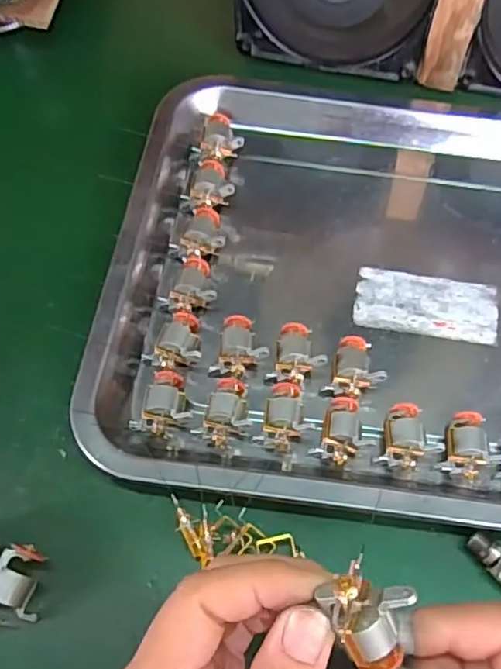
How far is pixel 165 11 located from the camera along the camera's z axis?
0.553 metres

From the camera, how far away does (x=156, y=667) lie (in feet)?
0.526

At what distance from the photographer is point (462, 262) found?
602mm

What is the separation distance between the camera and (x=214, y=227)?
1.150 ft

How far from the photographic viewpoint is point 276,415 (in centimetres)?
29.1

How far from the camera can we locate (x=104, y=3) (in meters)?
0.545

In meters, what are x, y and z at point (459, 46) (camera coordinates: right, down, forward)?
(0.130, -0.172, 0.397)

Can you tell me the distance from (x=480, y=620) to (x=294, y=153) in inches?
15.90

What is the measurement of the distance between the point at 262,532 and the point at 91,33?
0.417 metres

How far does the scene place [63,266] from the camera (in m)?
0.364

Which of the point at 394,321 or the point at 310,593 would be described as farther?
the point at 394,321

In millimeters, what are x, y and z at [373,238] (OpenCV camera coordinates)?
(124, -89, 617)

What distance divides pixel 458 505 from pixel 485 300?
0.418 ft

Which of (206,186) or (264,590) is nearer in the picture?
(264,590)

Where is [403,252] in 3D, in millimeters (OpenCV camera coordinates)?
(154, -77, 620)

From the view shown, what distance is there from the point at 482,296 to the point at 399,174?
0.614ft

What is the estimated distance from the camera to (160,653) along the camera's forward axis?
0.162 meters

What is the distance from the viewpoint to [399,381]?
626 millimetres

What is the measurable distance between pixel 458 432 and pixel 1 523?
21.8cm

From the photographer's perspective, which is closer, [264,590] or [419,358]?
[264,590]

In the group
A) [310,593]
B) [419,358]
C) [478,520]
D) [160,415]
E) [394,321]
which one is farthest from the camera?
[419,358]

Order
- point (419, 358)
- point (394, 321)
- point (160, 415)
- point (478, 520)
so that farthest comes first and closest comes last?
point (419, 358)
point (394, 321)
point (160, 415)
point (478, 520)

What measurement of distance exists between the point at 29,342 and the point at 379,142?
11.89 inches
